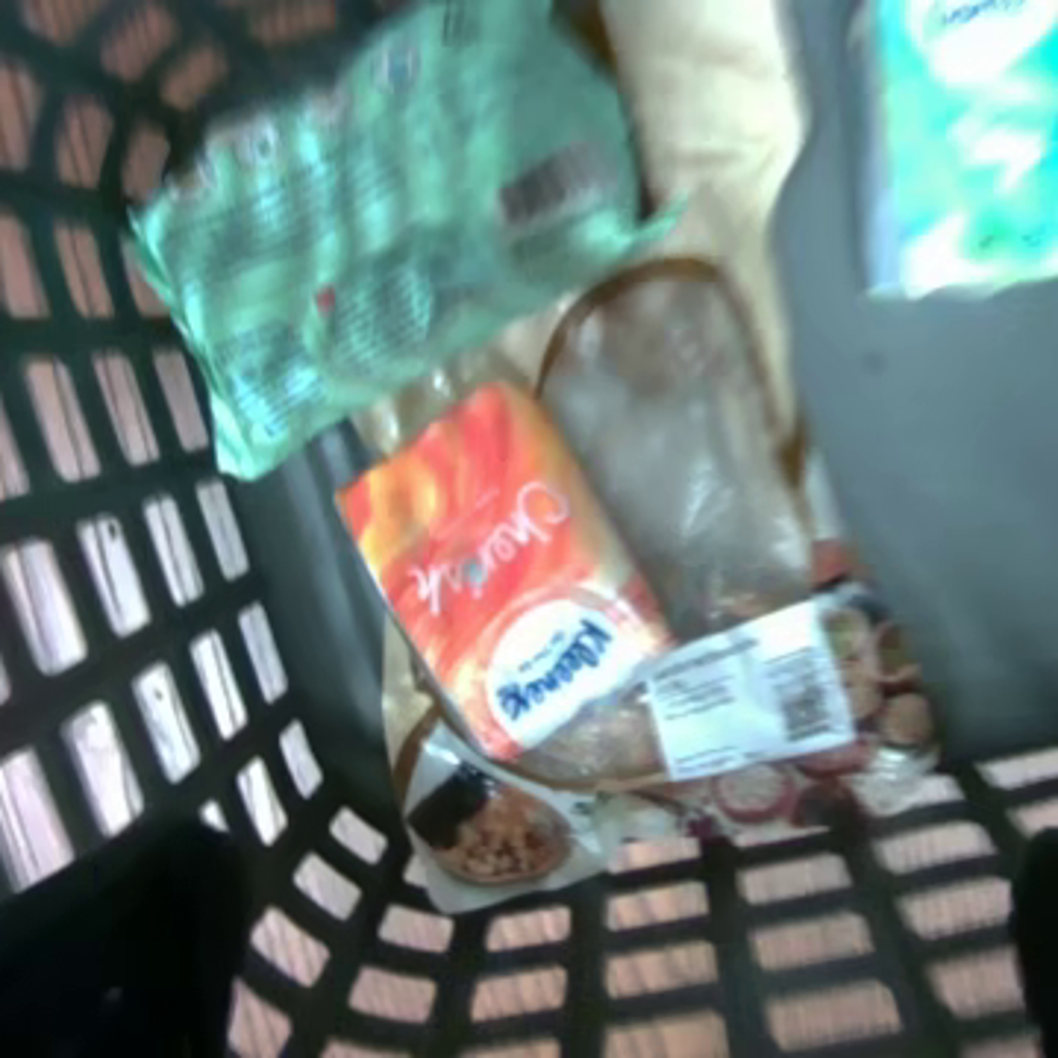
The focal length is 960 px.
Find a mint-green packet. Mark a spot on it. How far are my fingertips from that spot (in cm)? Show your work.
Where the fingertips would meet: at (612, 869), depth: about 9.5 cm
Mint-green packet: at (392, 210), depth: about 21.7 cm
Ahead = object depth - fingertip depth = 21.7 - 9.5 = 12.2 cm
Right of the fingertips: about -5.1 cm
Down from the fingertips: about -10.7 cm
Distance = sqrt(ahead^2 + right^2 + down^2) = sqrt(12.2^2 + (-5.1)^2 + (-10.7)^2) = 17.0 cm
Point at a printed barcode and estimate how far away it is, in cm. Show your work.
Position in the image: (568, 174)
Edges: (503, 212), (595, 160)
Apparent size = sqrt((595 - 503)^2 + (212 - 160)^2) = 106 px
Real size: about 2.3 cm
Depth = focal length * real size / apparent size = 960 * 2.3 / 106 = 20.8 cm
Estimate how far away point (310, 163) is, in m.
0.22
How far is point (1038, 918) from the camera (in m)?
0.09
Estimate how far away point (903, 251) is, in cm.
23.1
